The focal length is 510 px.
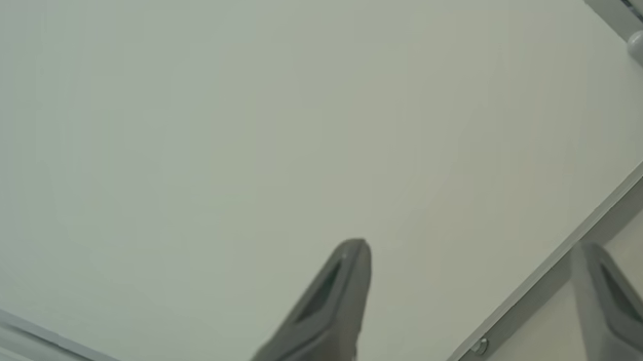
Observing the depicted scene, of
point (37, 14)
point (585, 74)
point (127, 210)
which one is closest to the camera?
point (585, 74)

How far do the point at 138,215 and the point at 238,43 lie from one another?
30.9 cm

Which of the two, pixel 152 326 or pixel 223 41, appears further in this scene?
pixel 152 326

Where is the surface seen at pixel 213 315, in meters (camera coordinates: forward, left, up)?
(0.894, 0.174, -0.226)

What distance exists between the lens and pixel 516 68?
64.9 centimetres

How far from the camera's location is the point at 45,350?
0.902 m

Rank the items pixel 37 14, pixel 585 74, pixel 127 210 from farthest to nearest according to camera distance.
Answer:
pixel 127 210
pixel 37 14
pixel 585 74

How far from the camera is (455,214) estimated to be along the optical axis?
2.468 feet

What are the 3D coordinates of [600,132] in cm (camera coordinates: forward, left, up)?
(66.0, -39.7, 7.3)

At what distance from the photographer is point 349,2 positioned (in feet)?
2.156

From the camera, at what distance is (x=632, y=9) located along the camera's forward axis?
0.595 metres

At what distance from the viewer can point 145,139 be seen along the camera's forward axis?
0.775 m

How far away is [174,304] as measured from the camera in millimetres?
894

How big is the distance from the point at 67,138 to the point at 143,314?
0.307m

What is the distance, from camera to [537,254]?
75.7cm

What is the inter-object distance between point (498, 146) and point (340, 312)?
65.9cm

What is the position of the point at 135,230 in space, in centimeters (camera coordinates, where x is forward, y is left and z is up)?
(84.2, 27.1, -7.7)

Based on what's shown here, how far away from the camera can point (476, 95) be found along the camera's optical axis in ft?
2.212

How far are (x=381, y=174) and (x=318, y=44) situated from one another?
0.651ft

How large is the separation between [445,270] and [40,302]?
25.75 inches

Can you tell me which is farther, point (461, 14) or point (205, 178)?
point (205, 178)

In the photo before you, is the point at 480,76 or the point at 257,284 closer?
the point at 480,76

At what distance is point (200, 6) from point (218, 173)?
8.91 inches
